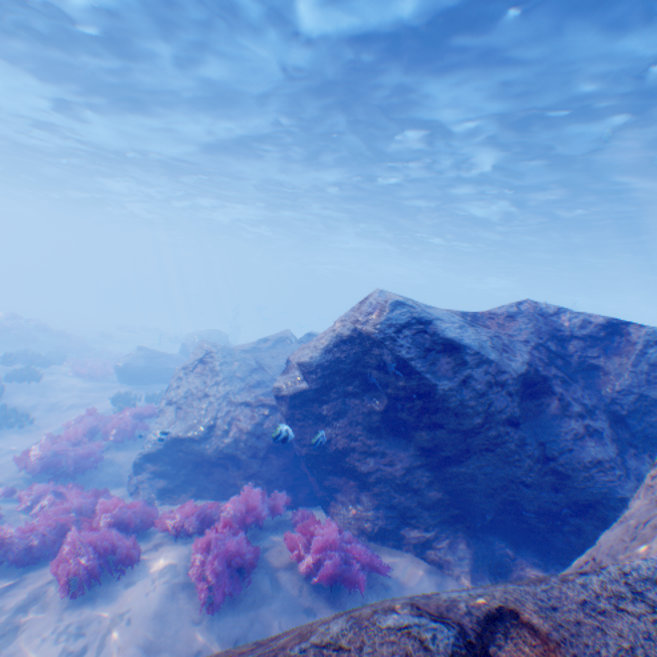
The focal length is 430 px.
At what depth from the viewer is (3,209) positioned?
6342cm

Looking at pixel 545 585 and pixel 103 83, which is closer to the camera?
pixel 545 585

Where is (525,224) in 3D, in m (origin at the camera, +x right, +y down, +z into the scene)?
(12.95, -6.84, 27.84)

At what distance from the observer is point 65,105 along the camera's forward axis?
20219mm

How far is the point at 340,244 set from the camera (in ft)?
154

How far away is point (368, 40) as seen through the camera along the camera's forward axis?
12.0 metres

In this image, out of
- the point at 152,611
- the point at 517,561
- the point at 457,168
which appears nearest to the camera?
the point at 152,611

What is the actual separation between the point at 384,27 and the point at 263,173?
15.6 m

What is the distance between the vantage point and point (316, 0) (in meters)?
10.8

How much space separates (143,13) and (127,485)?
1334 cm

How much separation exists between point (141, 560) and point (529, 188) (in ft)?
73.4

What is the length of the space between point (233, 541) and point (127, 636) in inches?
62.5

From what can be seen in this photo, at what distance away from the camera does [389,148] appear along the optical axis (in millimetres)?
19198

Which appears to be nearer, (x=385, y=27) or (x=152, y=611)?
(x=152, y=611)

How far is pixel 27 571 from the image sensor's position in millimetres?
7007

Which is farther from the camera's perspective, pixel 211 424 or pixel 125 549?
pixel 211 424

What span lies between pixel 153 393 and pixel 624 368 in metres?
17.5

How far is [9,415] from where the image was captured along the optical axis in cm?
1542

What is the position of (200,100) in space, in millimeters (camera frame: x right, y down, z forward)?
(-5259, -9377, 17421)

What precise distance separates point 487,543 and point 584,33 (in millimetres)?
11949

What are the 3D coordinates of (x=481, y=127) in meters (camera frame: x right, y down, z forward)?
(5.77, -7.59, 15.93)

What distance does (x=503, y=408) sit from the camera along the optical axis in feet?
19.2

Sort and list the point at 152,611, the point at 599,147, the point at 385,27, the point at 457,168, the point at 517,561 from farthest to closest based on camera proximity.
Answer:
the point at 457,168 > the point at 599,147 > the point at 385,27 > the point at 517,561 > the point at 152,611
